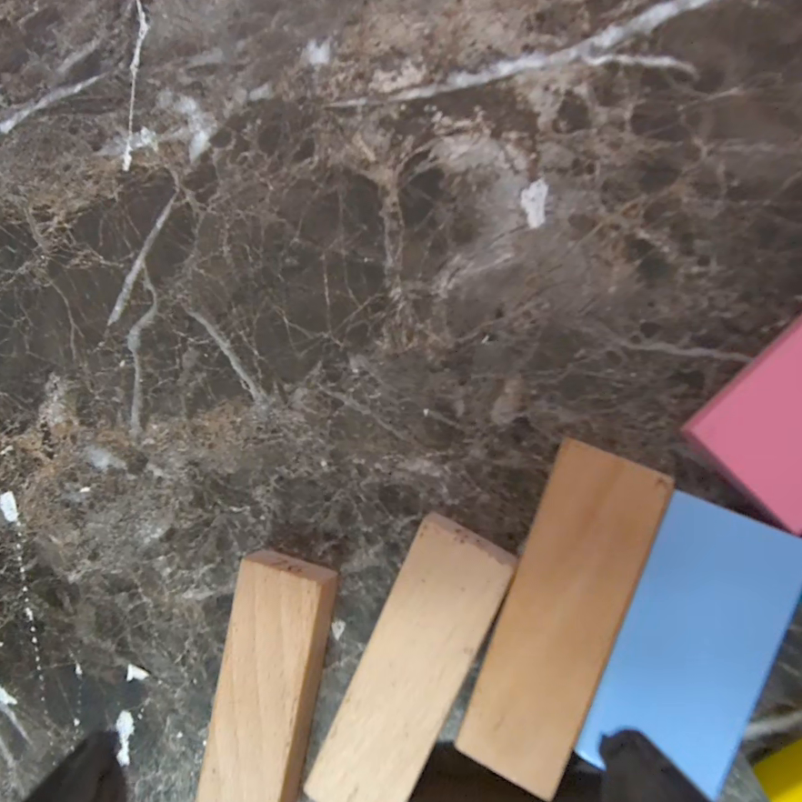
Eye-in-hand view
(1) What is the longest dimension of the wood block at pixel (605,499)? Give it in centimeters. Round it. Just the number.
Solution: 7
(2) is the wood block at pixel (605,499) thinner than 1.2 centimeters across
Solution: No
